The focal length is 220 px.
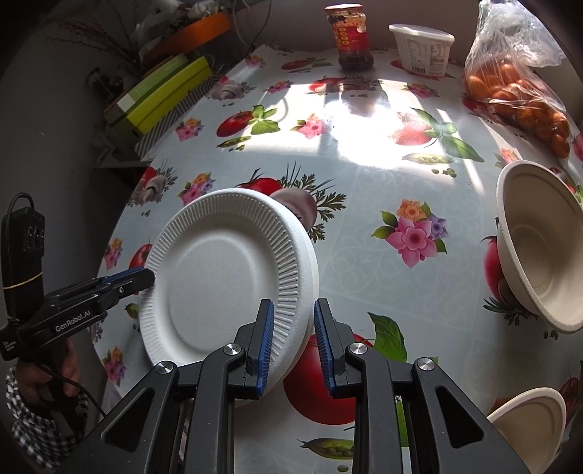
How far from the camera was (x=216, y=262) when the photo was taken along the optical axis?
0.564ft

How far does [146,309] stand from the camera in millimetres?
172

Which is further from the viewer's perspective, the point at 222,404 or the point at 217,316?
the point at 217,316

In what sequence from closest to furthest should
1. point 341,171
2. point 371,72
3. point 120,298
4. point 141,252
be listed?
point 120,298 < point 341,171 < point 141,252 < point 371,72

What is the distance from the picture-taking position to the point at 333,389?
0.216 ft

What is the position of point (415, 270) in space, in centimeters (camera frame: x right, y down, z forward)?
(8.9, 1.6, 14.2)

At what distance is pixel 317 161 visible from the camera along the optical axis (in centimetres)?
21.5

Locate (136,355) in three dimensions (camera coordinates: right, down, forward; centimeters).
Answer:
(-17.1, 11.9, 18.3)

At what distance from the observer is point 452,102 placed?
0.670 ft

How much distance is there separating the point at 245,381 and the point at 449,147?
263 millimetres

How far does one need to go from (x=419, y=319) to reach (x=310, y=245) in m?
0.09

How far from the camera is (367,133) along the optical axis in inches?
8.40

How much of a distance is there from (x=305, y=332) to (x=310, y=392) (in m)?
0.05

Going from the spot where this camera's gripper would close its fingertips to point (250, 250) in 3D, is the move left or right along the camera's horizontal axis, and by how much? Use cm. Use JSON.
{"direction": "left", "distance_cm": 3.1}

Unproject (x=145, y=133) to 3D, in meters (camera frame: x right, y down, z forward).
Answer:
(-0.337, -0.263, 0.388)

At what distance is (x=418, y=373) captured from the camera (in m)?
0.06

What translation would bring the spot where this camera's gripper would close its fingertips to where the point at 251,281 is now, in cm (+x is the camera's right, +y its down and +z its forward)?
(-2.8, -1.3, 2.4)

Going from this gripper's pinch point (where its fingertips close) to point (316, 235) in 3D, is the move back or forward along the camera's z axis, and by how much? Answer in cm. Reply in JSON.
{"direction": "forward", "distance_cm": 5.0}

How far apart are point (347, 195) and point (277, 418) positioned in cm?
18.5

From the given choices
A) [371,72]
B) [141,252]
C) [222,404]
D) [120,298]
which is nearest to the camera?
[222,404]

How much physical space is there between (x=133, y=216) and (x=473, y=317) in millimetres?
436

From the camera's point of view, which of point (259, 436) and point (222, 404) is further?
point (259, 436)

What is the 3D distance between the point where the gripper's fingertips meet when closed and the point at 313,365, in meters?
0.05

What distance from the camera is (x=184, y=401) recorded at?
0.06m

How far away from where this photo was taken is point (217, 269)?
169 millimetres

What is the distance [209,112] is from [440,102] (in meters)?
0.40

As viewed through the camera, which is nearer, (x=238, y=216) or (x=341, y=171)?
(x=238, y=216)
